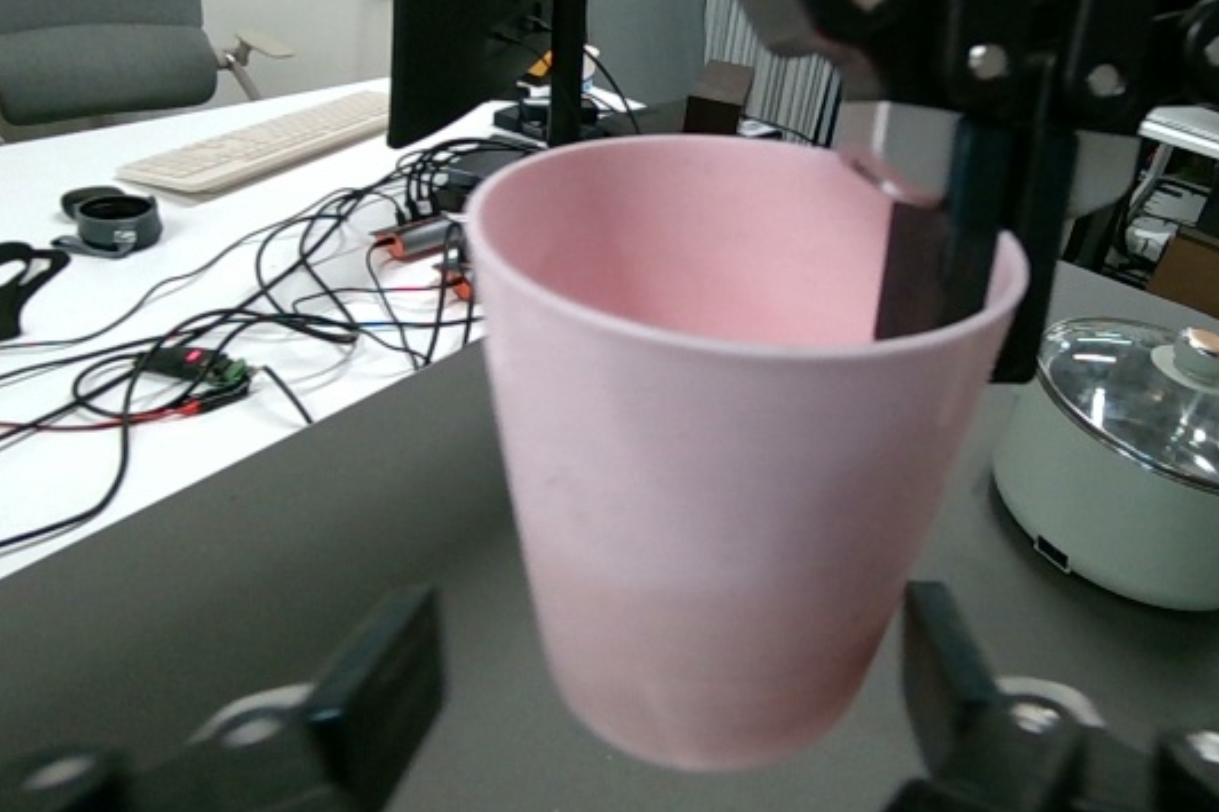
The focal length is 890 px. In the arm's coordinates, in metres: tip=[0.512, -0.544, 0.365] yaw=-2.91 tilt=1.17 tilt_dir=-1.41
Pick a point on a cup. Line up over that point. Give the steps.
Cup: pixel (726, 486)
Going straight down, the gripper lands: below the picture
Offset right in the picture ≈ 0.000 m
Offset up in the picture ≈ -0.025 m (as if seen from straight overhead; perspective puts the point's pixel above the landing spot)
Picture right, in the arm's axes = (cos(yaw), sin(yaw)) = (cos(-2.91), sin(-2.91)) = (-0.973, -0.230)
Picture up, in the arm's axes = (-sin(yaw), cos(yaw)) = (0.230, -0.973)
Move = offset right × picture right + offset up × picture up = 0.000 × (-0.973, -0.230) + (-0.025) × (0.230, -0.973) = (-0.006, 0.024) m
Target = tip + move = (0.512, -0.544) + (-0.006, 0.024) = (0.506, -0.520) m
Length of the move = √((-0.006)² + 0.024²) = 0.025 m
Lined up before the move (within 0.02 m)? 0.025 ≥ 0.02, so no
